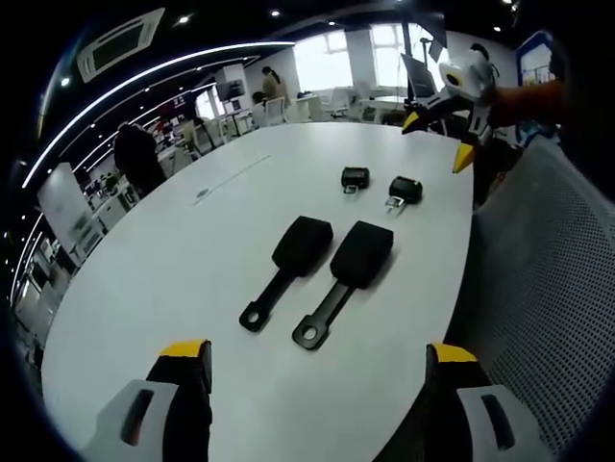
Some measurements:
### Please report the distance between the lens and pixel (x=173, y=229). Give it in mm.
371

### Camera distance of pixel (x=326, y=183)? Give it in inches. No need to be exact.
15

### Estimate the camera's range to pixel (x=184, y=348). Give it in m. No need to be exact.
0.08

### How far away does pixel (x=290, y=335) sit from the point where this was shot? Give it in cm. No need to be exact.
19

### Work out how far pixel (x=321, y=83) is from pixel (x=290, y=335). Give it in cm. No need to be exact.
489

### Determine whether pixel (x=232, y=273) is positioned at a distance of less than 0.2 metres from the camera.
nope

